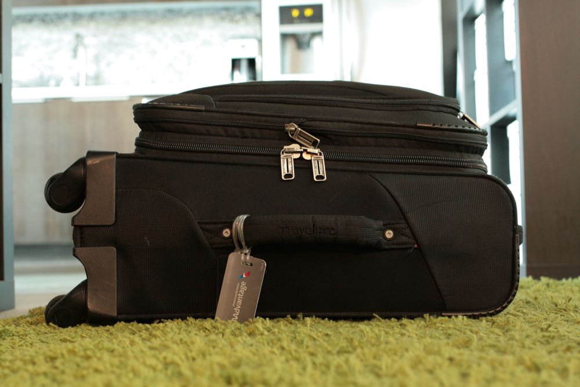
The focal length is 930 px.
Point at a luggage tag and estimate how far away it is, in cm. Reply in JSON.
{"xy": [240, 279], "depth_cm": 108.0}
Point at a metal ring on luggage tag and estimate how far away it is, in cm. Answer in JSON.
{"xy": [240, 236], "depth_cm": 107.1}
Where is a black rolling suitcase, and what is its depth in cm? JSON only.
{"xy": [303, 206], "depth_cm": 110.4}
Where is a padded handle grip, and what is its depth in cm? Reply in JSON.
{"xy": [322, 231], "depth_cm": 106.8}
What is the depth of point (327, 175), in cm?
111.5
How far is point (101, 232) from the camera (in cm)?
108.4
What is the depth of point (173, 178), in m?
1.098
